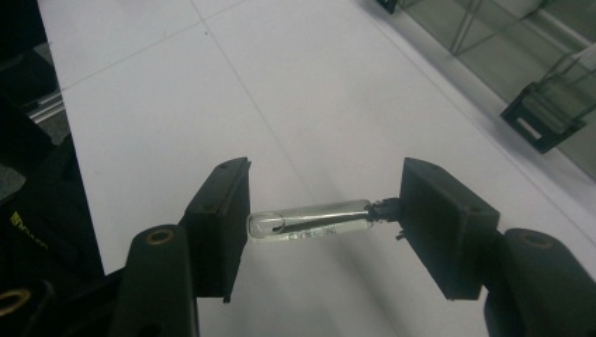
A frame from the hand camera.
(1) please estimate depth for the spot at (394, 87)
Report lengths in inches.
Solution: 6.9
(2) Answer this for the image: the spot at (96, 230) closer to the camera than the spot at (397, 32)?
Solution: Yes.
(3) Which lies at a shorter distance from the camera: the spot at (279, 188) or the spot at (24, 86)?
Solution: spot at (279, 188)
(4) Work out how far the spot at (397, 32) is from the spot at (24, 86). Report lengths in inches.
Solution: 54.4
(5) Could you tell me how far apart the spot at (204, 270) and the spot at (279, 188) really are, in inches?
Solution: 3.6
(6) So is the spot at (204, 270) further from the camera than 4 in, would you say?
Solution: No.
(7) how far the spot at (394, 87) from the spot at (96, 230)
Report lengths in inches.
Solution: 7.1
